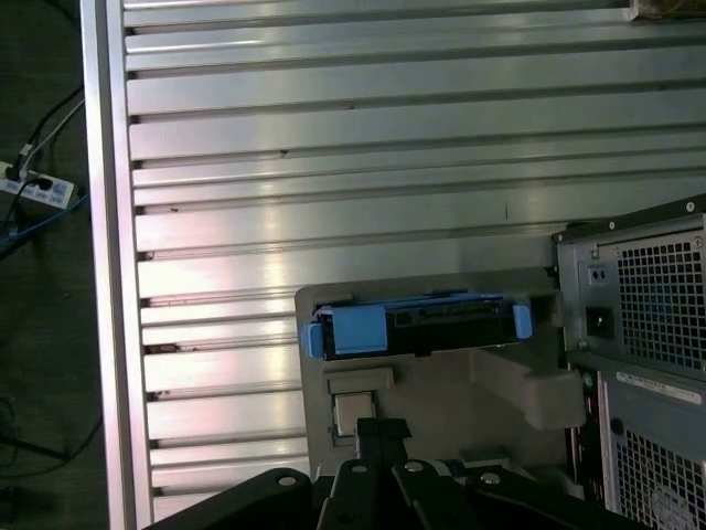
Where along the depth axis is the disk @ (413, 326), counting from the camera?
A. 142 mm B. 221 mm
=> B
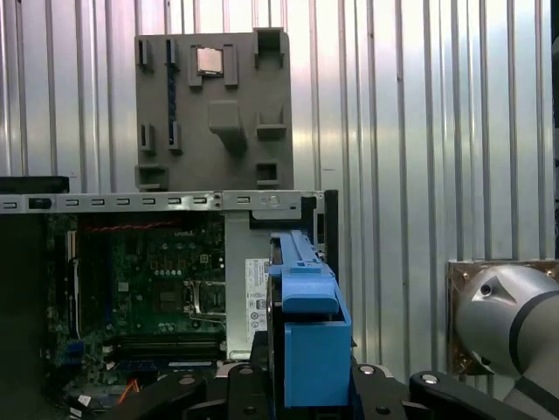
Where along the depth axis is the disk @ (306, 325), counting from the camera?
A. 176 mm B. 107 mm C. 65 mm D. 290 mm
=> B
